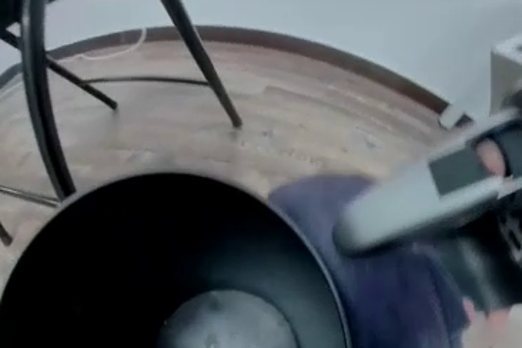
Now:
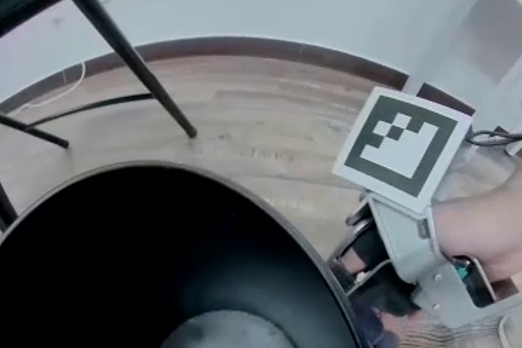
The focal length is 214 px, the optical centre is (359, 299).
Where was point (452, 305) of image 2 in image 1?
moved
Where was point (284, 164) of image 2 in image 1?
[317, 171]
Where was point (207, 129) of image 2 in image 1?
[252, 121]
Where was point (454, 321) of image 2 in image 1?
moved
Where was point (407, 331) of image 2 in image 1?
hidden
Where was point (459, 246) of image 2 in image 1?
moved
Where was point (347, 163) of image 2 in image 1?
moved
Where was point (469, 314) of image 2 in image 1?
moved
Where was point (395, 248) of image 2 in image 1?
moved
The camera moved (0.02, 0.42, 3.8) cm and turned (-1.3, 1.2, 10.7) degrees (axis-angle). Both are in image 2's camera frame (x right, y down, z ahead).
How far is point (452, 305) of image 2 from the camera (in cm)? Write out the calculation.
Same point in image 1: it moved, so can't triangulate
Depth ~ 14.3 cm
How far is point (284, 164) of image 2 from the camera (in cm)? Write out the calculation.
Same point in image 1: (317, 171)
Lens distortion: too large to triangulate
Depth ~ 39.3 cm
